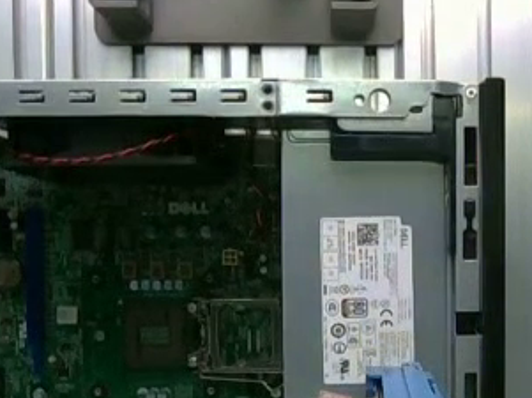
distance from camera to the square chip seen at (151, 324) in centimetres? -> About 46.0 cm.
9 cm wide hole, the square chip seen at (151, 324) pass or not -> yes
